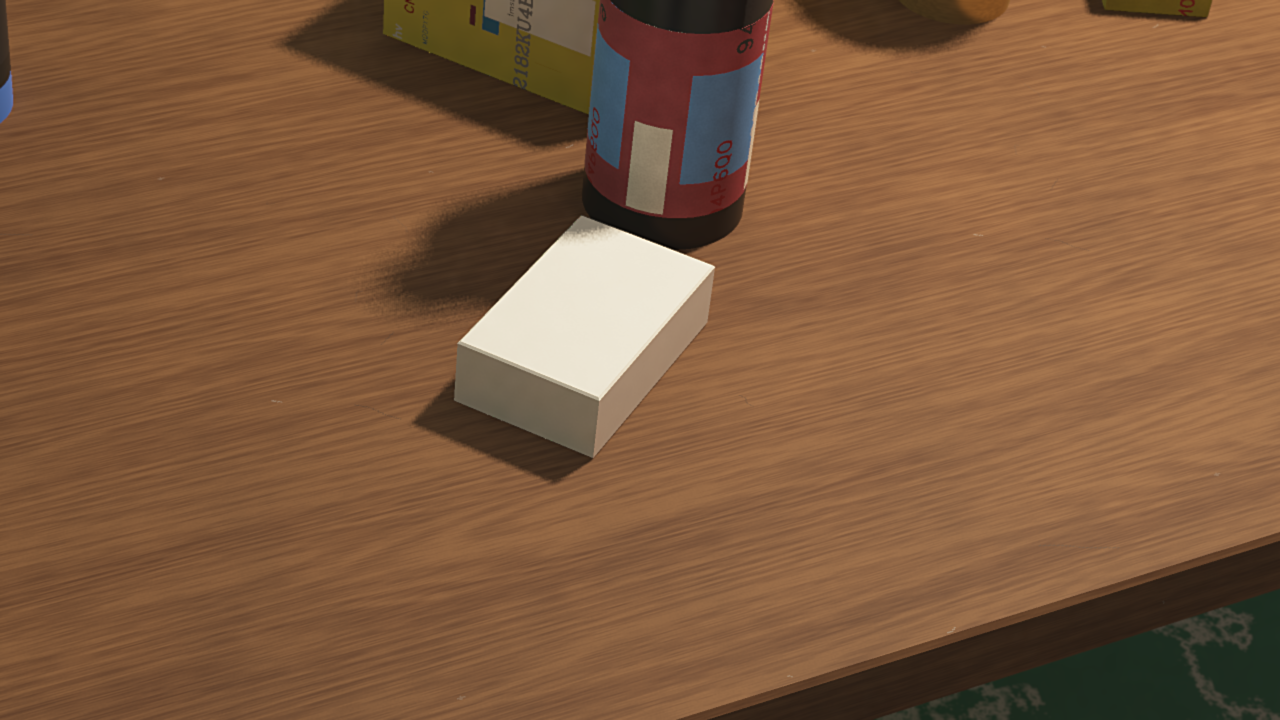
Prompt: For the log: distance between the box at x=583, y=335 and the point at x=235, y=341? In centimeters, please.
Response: 13 cm

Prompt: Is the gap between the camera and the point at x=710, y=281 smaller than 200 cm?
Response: yes

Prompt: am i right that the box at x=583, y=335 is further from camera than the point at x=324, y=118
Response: no

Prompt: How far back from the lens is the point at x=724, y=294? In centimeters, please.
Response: 94 cm

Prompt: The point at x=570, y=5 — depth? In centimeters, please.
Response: 99 cm

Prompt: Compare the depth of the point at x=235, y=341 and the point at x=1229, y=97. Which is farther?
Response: the point at x=1229, y=97

